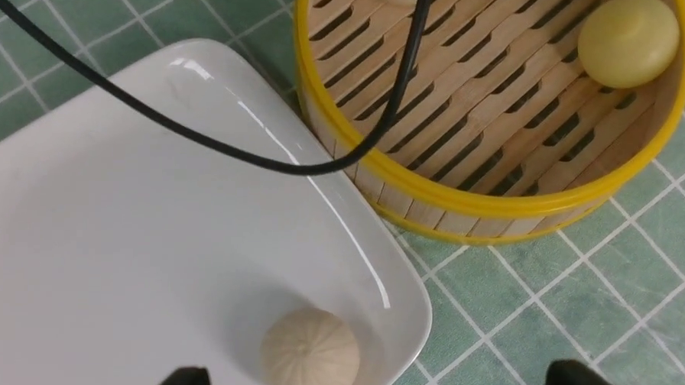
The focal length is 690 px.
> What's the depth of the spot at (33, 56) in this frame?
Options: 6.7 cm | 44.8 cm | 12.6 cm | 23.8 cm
44.8 cm
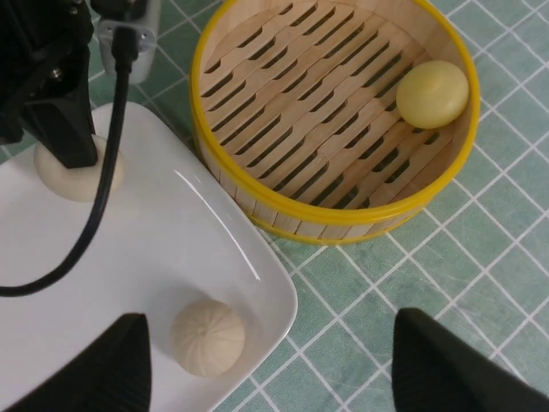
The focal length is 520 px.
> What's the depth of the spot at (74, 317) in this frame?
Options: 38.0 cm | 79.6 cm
38.0 cm
